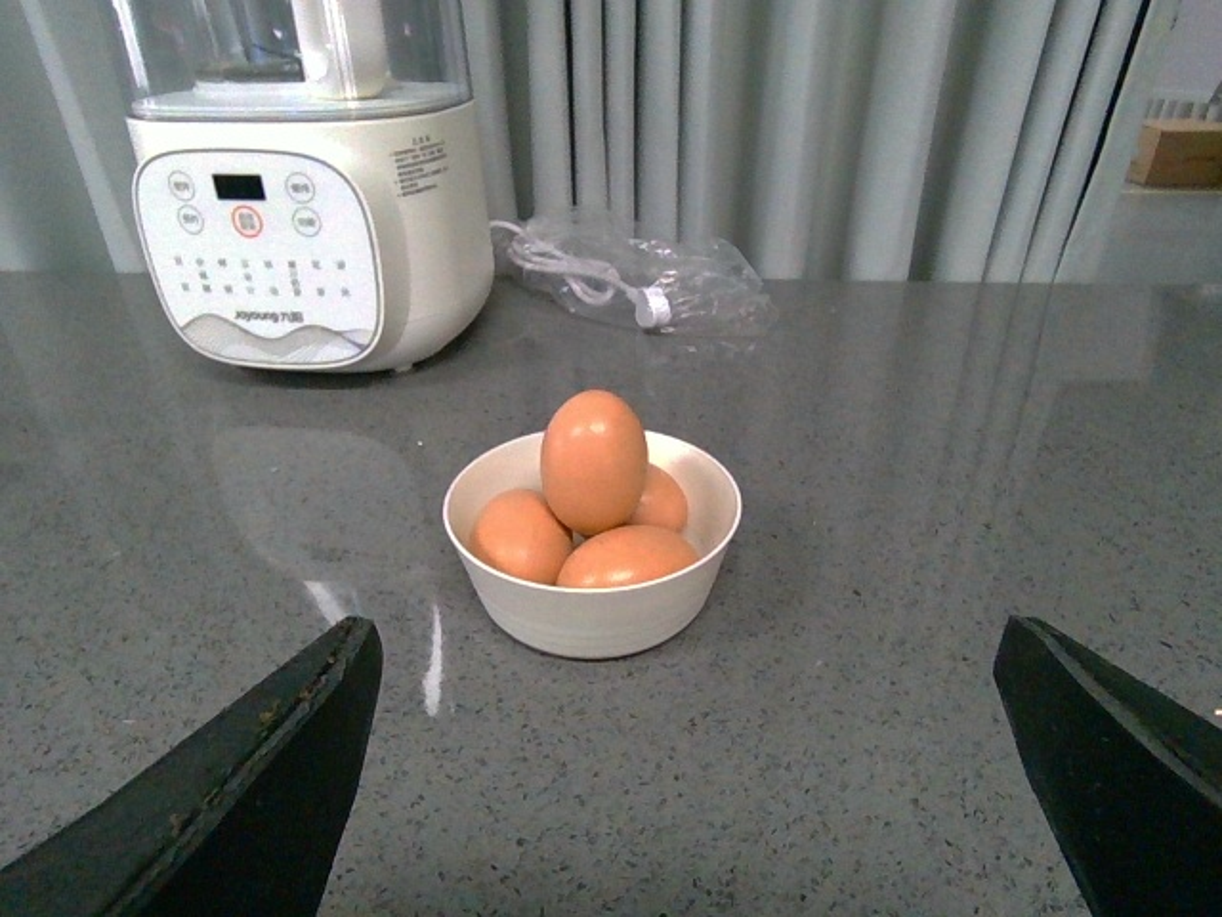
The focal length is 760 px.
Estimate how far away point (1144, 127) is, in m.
0.648
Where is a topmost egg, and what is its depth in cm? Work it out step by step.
Position in the image: (596, 453)
Edge pixels: (593, 390), (593, 533)
Span in the image = 533 - 390 = 143 px
Real span ~ 5.7 cm
Depth = focal length * real span / span in the image = 760 * 5.7 / 143 = 30.3 cm
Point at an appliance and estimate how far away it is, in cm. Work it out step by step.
Position in the image: (308, 190)
Edge pixels: (135, 197), (480, 161)
Span in the image = sqrt((480 - 135)**2 + (197 - 161)**2) = 347 px
Real span ~ 21.4 cm
Depth = focal length * real span / span in the image = 760 * 21.4 / 347 = 46.9 cm
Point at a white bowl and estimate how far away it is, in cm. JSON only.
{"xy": [631, 619], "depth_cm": 27.4}
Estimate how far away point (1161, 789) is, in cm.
7.3
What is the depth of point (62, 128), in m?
0.690
